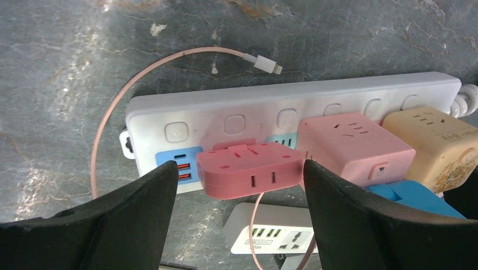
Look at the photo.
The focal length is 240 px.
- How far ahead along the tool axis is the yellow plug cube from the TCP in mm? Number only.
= 28
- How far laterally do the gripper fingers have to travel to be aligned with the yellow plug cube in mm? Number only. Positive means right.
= 146
